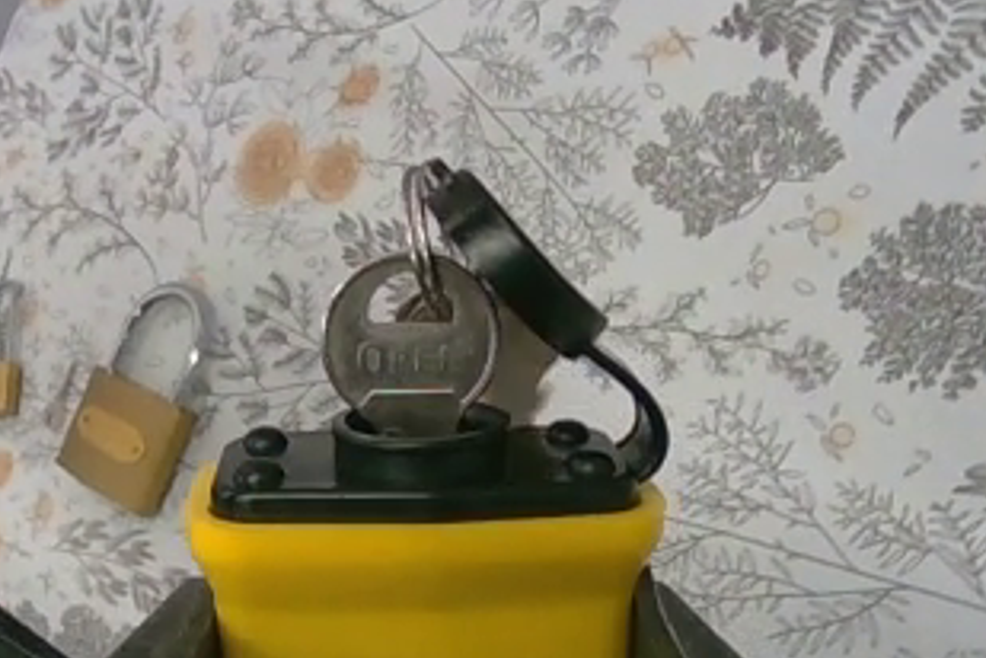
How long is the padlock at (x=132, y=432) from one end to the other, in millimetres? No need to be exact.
101 mm
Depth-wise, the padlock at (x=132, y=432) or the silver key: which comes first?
the silver key
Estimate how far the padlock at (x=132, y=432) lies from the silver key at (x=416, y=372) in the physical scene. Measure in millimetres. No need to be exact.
434 mm
